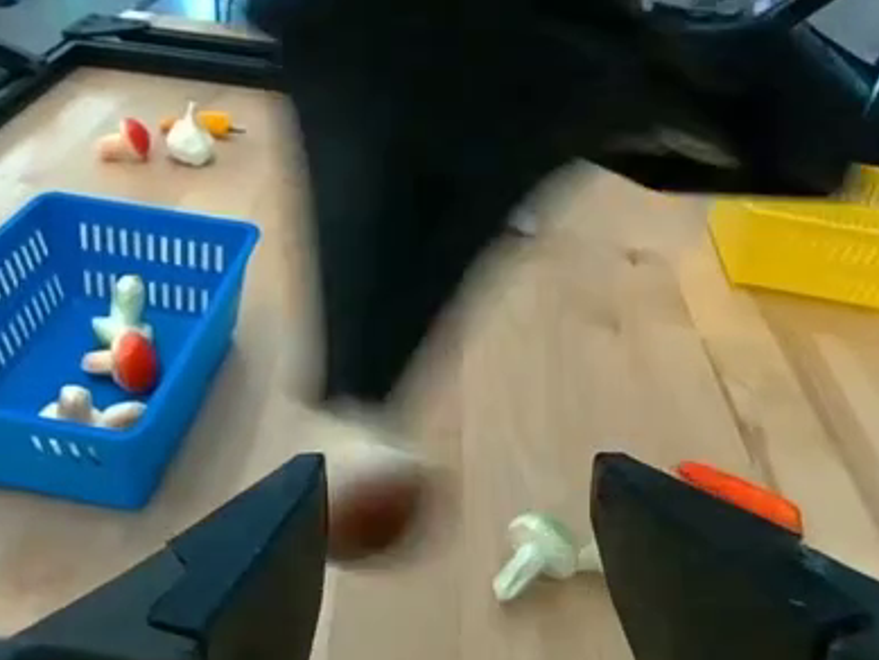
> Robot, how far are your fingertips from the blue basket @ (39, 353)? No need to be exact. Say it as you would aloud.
Thirty centimetres
